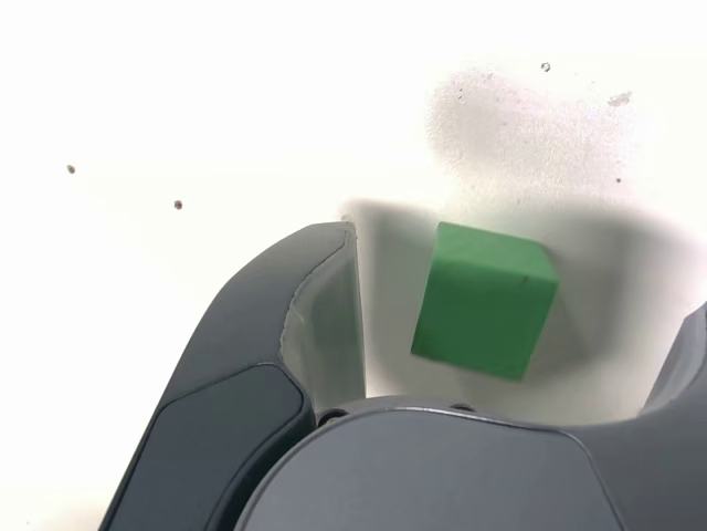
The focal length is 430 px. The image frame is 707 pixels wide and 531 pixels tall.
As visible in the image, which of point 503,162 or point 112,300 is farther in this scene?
point 112,300

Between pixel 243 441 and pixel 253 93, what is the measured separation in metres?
0.147

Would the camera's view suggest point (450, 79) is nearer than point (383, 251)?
Yes

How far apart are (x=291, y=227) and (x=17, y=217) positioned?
0.502 feet

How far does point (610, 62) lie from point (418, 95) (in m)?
0.064

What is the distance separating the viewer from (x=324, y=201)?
0.601 feet

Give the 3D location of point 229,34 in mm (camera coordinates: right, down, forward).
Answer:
(-47, -90, 167)

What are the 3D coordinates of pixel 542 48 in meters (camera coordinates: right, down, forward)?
(0.066, -0.074, 0.146)

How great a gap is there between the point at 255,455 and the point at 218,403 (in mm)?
12

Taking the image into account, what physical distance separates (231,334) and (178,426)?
0.78 inches

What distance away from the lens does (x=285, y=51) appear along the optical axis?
0.541ft

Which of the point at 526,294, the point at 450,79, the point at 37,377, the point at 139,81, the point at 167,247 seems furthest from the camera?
the point at 37,377

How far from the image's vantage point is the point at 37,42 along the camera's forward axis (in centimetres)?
18.6

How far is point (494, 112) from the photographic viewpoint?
0.156 meters

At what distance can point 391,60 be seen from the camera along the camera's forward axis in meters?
0.158

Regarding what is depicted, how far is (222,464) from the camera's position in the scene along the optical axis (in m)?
0.061

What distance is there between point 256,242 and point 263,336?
0.401 feet

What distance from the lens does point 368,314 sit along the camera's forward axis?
7.81 inches

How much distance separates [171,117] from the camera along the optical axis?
185 mm

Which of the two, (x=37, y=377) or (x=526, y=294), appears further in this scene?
(x=37, y=377)

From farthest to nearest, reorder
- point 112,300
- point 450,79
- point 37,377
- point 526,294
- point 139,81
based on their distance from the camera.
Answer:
point 37,377 > point 112,300 > point 139,81 > point 450,79 > point 526,294

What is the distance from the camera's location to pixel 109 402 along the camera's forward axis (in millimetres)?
260

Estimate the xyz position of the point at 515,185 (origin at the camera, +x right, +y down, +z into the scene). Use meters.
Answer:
(0.063, -0.031, 0.164)
